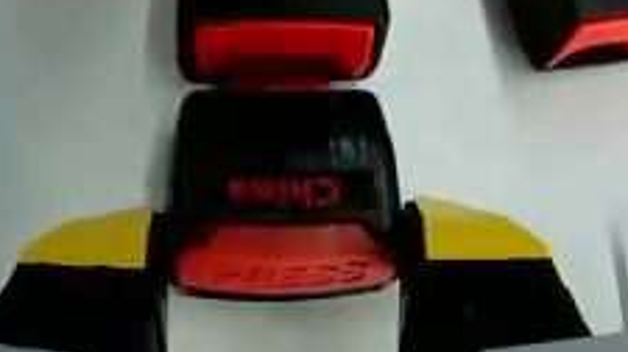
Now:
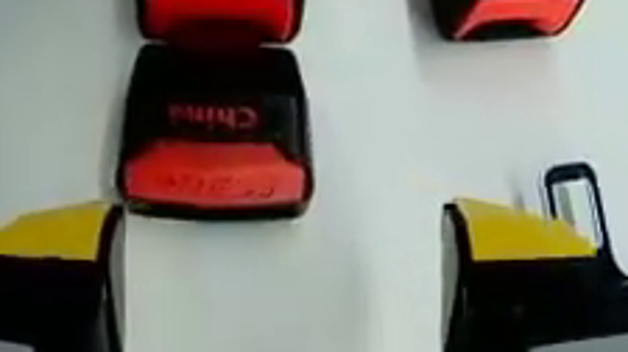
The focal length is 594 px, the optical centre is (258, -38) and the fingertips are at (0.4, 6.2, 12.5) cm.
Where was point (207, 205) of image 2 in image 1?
[286, 293]
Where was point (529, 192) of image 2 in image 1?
out of view
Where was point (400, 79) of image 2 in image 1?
[484, 112]
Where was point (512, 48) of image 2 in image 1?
[605, 75]
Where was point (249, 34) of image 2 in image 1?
[318, 73]
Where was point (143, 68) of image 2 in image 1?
[190, 117]
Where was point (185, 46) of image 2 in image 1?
[240, 89]
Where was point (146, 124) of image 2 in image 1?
[201, 194]
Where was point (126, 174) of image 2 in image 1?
[183, 265]
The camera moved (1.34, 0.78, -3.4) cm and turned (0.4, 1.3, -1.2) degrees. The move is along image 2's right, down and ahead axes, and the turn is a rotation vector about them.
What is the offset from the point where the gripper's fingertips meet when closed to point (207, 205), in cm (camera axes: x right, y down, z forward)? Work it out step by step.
Same point in image 1: (286, 293)
Lens distortion: too large to triangulate
Depth by eye ~ 14.4 cm
Right of the camera ~ -1.3 cm
Down from the camera ~ 6.3 cm
Offset = (right, down, depth) - fingertips = (-1.3, 6.3, 14.4) - (0.4, 6.2, 12.5) = (-1.7, 0.1, 1.9) cm
Would the fingertips close on that exact spot? no
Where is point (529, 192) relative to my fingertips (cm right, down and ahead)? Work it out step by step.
Same point in image 1: out of view, so can't triangulate
Depth by eye ~ 16.8 cm
Right of the camera ~ 8.8 cm
Down from the camera ~ 7.5 cm
Offset = (right, down, depth) - fingertips = (8.8, 7.5, 16.8) - (0.4, 6.2, 12.5) = (8.4, 1.3, 4.3) cm
Would the fingertips close on that exact spot? no
